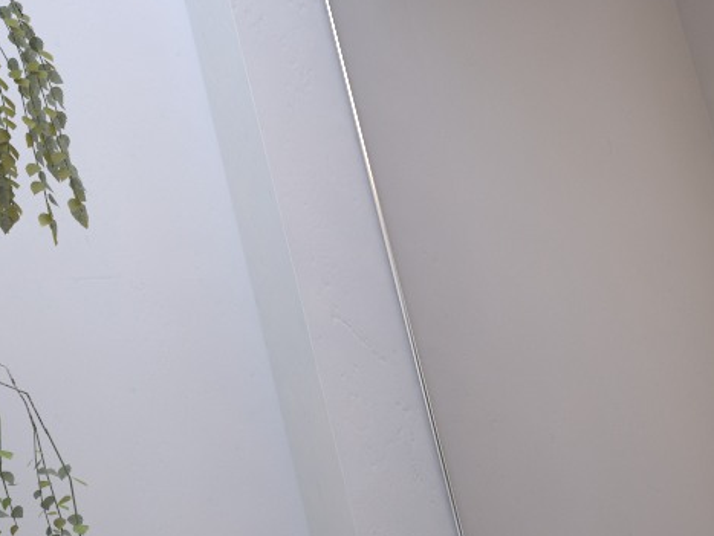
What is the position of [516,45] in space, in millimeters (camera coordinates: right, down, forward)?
(362, -532, 3142)

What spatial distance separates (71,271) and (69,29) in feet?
2.10

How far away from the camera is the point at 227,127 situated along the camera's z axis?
359 cm

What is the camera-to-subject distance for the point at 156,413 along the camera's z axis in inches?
127

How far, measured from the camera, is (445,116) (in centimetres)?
335

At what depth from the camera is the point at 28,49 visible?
210 cm

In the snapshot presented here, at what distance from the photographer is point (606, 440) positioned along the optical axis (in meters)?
2.89

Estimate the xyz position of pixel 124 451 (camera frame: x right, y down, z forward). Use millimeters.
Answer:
(-496, 419, 3145)

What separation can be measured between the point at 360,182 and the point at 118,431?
2.96 ft

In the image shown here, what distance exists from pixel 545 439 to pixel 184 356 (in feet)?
2.92

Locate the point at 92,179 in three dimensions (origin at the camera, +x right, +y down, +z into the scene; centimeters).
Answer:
(-60, -20, 338)

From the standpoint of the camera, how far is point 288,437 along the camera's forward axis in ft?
11.1

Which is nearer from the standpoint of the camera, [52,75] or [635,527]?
[52,75]

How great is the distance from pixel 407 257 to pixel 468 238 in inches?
9.6

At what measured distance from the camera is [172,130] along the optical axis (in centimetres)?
356

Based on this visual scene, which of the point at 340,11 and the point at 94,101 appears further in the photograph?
the point at 340,11

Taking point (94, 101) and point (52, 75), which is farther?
point (94, 101)

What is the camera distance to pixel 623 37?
9.39 ft

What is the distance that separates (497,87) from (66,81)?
3.36 feet

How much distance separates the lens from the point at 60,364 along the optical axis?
10.3ft

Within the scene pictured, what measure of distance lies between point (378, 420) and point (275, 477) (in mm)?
277

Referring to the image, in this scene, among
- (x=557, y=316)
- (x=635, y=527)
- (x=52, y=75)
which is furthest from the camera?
(x=557, y=316)

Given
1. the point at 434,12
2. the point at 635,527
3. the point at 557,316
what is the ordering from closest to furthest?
the point at 635,527
the point at 557,316
the point at 434,12
